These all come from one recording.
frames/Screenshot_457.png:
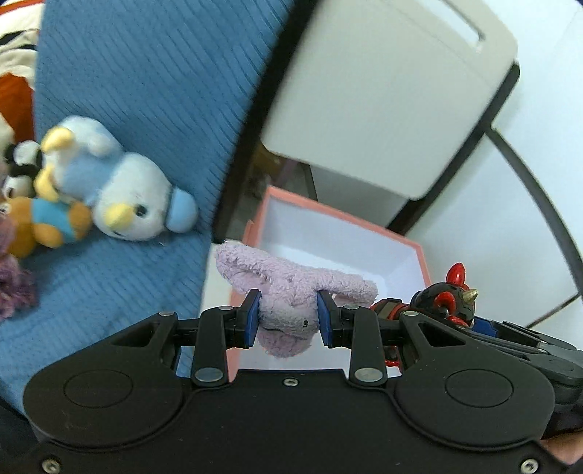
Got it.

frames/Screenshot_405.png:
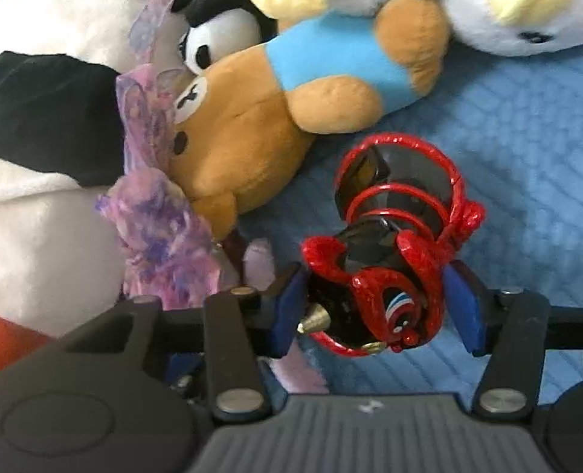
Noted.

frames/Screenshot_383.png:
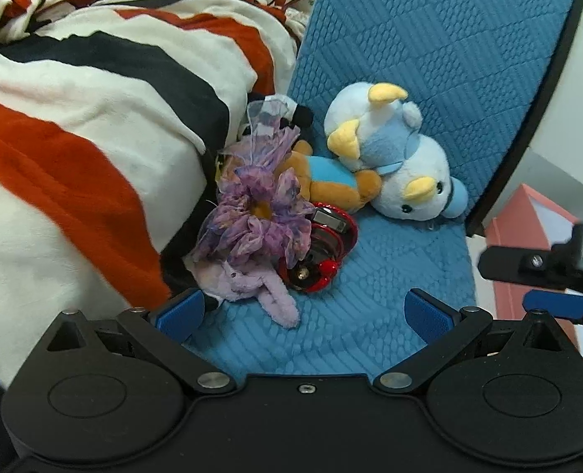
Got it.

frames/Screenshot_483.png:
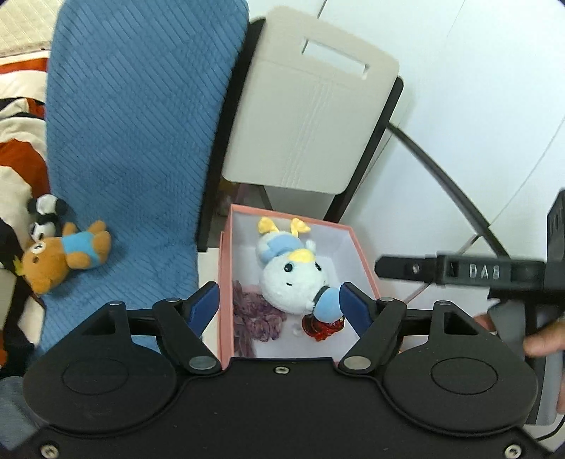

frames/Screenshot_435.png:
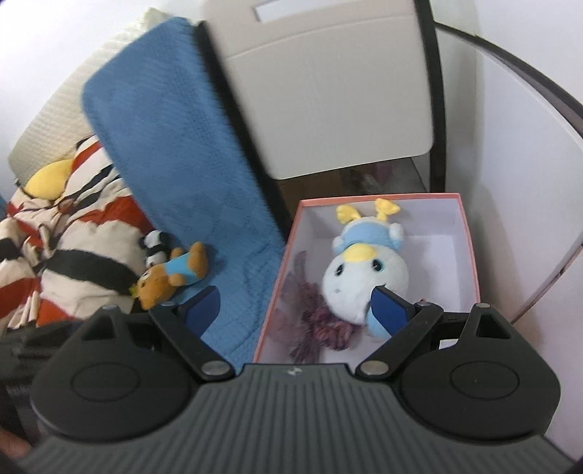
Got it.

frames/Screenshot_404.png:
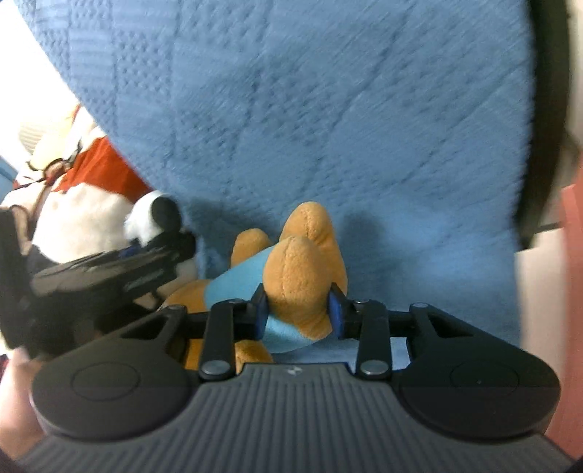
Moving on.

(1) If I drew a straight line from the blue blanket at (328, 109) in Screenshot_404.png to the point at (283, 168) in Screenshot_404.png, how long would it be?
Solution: Close to 5.6 cm.
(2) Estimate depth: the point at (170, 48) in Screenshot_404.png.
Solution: I'd say 11.3 cm.
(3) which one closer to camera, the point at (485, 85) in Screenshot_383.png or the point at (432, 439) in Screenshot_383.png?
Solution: The point at (432, 439) in Screenshot_383.png.
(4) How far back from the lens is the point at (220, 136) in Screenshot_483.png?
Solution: Maybe 45.5 cm.
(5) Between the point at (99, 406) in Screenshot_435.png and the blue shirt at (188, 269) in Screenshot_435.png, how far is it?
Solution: I'd say 56.5 cm.
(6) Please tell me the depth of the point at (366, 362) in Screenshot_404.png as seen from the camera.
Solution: Its depth is about 6.3 cm.
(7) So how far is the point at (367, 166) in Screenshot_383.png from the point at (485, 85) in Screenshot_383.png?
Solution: Estimated: 22.8 cm.
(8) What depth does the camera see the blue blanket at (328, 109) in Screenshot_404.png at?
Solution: Close to 13.3 cm.
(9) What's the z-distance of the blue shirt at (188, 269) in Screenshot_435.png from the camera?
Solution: I'd say 56.6 cm.
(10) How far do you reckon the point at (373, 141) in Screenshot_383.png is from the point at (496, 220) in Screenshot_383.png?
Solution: Best guess: 26.4 cm.
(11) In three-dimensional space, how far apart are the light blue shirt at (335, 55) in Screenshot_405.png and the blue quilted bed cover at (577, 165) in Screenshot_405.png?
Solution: Just about 13.7 cm.
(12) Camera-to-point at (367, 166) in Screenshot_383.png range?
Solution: Approximately 40.4 cm.
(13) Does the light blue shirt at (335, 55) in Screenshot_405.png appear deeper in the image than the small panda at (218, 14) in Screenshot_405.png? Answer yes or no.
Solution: no
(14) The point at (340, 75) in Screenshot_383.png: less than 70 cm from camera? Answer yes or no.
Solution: yes
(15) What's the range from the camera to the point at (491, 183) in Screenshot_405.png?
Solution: Depth: 22.1 cm.
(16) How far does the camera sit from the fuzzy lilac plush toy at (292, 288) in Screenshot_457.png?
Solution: Roughly 14.2 cm.
